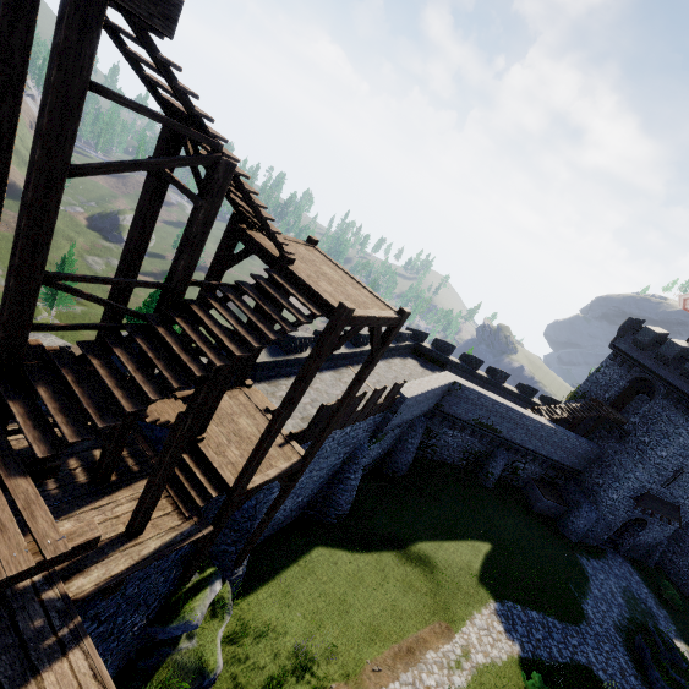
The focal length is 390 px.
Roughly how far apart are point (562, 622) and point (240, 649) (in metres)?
19.1

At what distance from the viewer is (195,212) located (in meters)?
6.95

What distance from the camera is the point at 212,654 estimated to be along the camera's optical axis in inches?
490

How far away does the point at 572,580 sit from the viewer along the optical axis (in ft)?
84.5

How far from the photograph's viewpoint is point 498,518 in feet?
92.3

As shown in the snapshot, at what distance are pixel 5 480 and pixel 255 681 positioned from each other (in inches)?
499

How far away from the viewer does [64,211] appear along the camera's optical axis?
80453mm

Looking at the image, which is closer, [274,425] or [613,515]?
[274,425]

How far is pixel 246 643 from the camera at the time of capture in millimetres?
14222

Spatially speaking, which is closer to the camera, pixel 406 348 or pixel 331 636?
pixel 331 636

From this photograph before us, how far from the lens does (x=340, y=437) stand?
18.2 m

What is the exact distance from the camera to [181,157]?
611cm

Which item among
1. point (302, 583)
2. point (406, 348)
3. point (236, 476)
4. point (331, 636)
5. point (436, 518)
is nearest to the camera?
point (236, 476)

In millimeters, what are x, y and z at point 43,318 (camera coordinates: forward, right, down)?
(47297, -35080, -2895)

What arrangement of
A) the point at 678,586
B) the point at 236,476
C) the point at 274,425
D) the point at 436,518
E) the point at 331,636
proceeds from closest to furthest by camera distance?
the point at 274,425
the point at 236,476
the point at 331,636
the point at 436,518
the point at 678,586

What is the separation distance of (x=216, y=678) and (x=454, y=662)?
33.9ft

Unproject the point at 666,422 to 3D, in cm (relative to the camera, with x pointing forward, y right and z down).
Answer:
(2899, 2479, 605)

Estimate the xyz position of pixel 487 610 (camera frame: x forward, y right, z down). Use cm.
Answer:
(2001, 764, 1415)

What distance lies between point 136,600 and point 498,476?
28.5 metres

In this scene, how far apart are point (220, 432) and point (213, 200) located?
7484 millimetres

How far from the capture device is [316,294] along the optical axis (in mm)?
8635

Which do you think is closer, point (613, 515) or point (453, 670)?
point (453, 670)

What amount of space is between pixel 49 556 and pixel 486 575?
23881 millimetres
